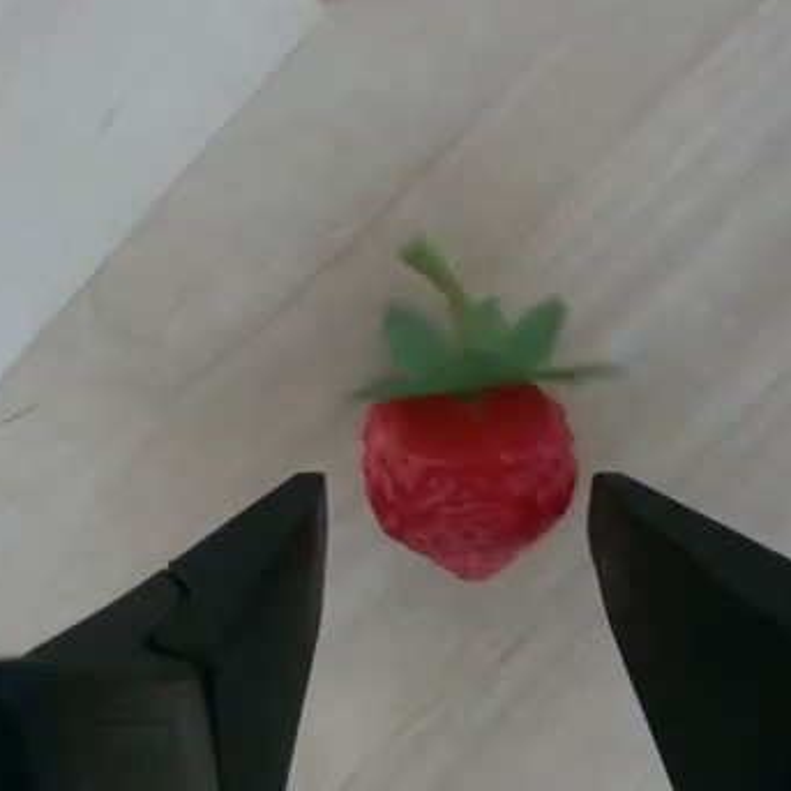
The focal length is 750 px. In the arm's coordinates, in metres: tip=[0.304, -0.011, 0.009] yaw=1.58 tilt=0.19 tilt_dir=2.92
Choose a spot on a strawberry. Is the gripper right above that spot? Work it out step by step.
Strawberry: at (469, 460)
Going straight down, the gripper lands at: (465, 513)
Gap right in the picture ≈ 0.000 m
Gap up in the picture ≈ 0.010 m
Picture right, in the arm's axes = (cos(yaw), sin(yaw)) = (cos(1.58), sin(1.58)) = (-0.009, 1.000)
Picture up, in the arm's axes = (-sin(yaw), cos(yaw)) = (-1.000, -0.009)
Move = gap right · picture right + gap up · picture up = 0.000 · (-0.009, 1.000) + 0.010 · (-1.000, -0.009) = (-0.010, 0.000) m
New position = tip + move = (0.304, -0.011) + (-0.010, 0.000) = (0.294, -0.011) m
Distance to move = √((-0.010)² + 0.000²) = 0.010 m
Lined up (within 0.02 m)? 0.010 < 0.02, so yes
